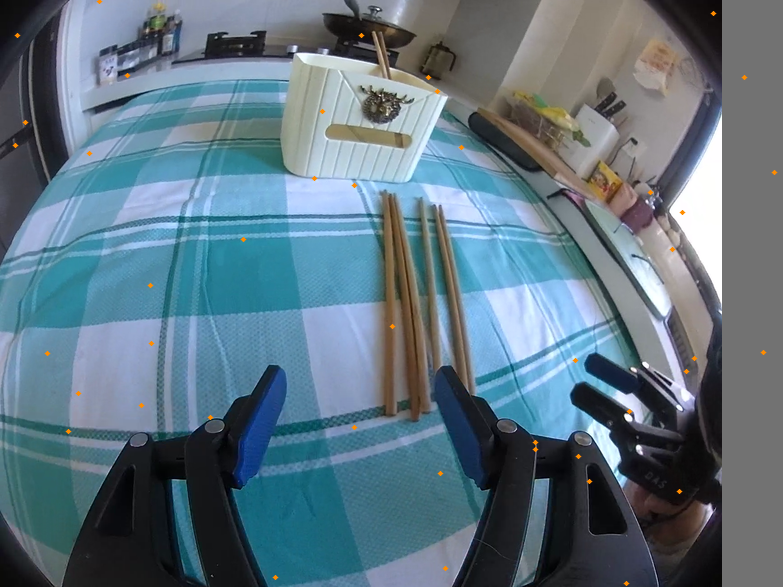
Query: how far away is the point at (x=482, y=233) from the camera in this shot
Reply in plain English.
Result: From the lens, the point at (x=482, y=233) is about 30.5 centimeters away.
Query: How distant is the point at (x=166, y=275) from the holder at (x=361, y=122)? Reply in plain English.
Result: The 3D distance between the holder at (x=361, y=122) and the point at (x=166, y=275) comes to 22.1 centimeters.
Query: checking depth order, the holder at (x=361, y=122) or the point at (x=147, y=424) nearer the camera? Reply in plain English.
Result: Of the holder at (x=361, y=122) and the point at (x=147, y=424), the one in front from the camera's view is the point at (x=147, y=424).
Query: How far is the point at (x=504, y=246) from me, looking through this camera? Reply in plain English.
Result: The depth of the point at (x=504, y=246) is 30.5 centimeters.
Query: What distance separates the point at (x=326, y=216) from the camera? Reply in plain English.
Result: The point at (x=326, y=216) appears at a camera distance of 24.6 centimeters.
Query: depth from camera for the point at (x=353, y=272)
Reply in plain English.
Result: The depth at the point at (x=353, y=272) is 21.6 centimeters.
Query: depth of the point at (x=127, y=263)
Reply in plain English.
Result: From the viewpoint of this photo, the point at (x=127, y=263) is 16.3 centimeters away.
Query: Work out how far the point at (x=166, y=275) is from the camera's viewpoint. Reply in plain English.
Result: The point at (x=166, y=275) appears at a camera distance of 17.0 centimeters.
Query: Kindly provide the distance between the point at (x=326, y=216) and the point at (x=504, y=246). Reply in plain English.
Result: The vector from the point at (x=326, y=216) to the point at (x=504, y=246) has a length of 21.7 centimeters.
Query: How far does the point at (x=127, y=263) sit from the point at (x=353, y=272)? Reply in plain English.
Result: The Euclidean distance from the point at (x=353, y=272) to the point at (x=127, y=263) measures 18.7 centimeters.
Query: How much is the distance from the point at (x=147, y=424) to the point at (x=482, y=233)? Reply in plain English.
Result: As the crow flies, the point at (x=147, y=424) to the point at (x=482, y=233) is 36.3 centimeters.
